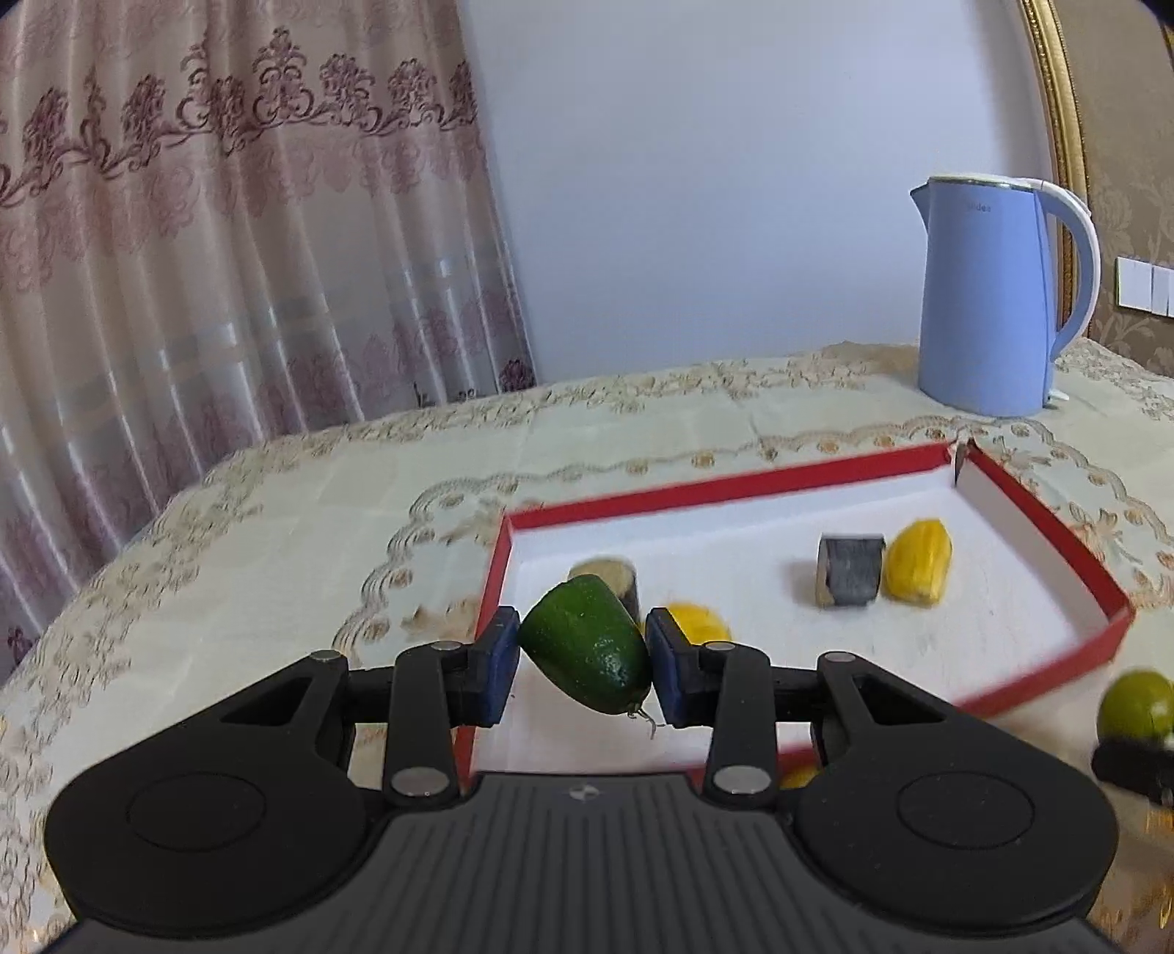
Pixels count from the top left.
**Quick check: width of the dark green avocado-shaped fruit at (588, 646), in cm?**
2.6 cm.

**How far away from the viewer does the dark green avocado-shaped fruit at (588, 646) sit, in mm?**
129 mm.

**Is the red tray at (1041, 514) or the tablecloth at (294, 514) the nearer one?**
The red tray.

